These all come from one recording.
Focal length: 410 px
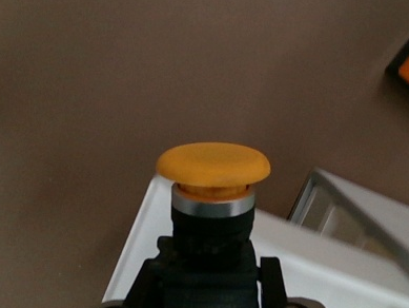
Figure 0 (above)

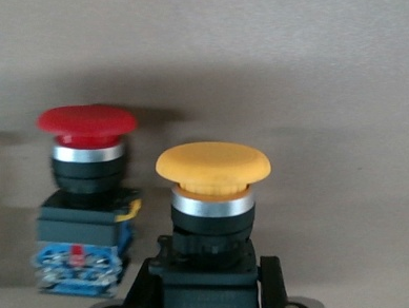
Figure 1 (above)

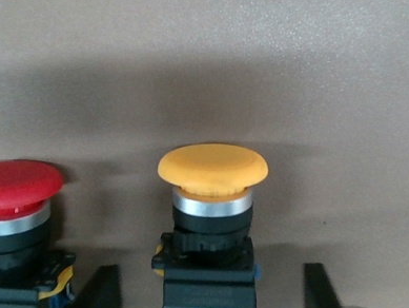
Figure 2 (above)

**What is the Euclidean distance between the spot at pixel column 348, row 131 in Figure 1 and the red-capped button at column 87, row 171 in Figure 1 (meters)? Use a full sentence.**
distance from the spot at pixel column 348, row 131 in Figure 1 to the red-capped button at column 87, row 171 in Figure 1 is roughly 0.117m

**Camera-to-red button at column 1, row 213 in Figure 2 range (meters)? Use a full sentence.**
The depth at the red button at column 1, row 213 in Figure 2 is 0.152m.

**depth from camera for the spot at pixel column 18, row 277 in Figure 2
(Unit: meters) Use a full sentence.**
Measured from the camera, the spot at pixel column 18, row 277 in Figure 2 is 0.159m away.

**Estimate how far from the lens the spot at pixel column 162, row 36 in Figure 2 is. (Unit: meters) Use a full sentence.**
The estimated depth of the spot at pixel column 162, row 36 in Figure 2 from the camera is 0.157m.

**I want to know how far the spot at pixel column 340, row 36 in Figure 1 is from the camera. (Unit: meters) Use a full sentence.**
The camera is separated from the spot at pixel column 340, row 36 in Figure 1 by 0.176m.

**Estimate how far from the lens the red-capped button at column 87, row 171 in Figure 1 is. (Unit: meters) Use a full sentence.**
The camera sees the red-capped button at column 87, row 171 in Figure 1 at a depth of 0.171m.

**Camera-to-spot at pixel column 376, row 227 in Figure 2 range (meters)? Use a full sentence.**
The photo places the spot at pixel column 376, row 227 in Figure 2 at a depth of 0.169m.

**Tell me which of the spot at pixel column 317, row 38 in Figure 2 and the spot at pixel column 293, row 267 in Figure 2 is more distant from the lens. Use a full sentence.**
As for the spot at pixel column 317, row 38 in Figure 2 and the spot at pixel column 293, row 267 in Figure 2, the farther away is the spot at pixel column 293, row 267 in Figure 2.

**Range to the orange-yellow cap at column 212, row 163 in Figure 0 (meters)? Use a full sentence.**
The depth at the orange-yellow cap at column 212, row 163 in Figure 0 is 0.144m.

